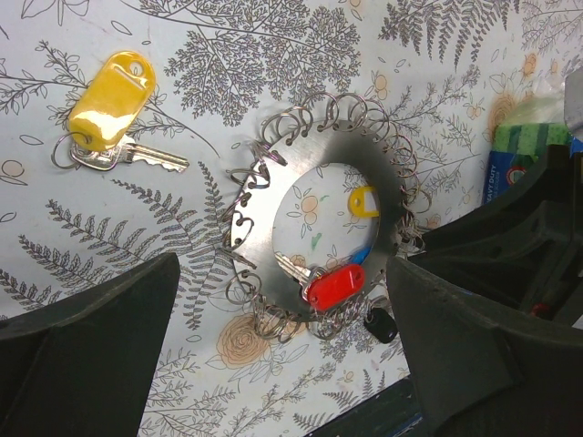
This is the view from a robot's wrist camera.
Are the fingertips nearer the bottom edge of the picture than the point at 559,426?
No
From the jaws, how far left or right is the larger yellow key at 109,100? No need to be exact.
0.08 m left
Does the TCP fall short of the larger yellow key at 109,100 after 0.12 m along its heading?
No
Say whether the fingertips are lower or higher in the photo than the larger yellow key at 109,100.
Lower
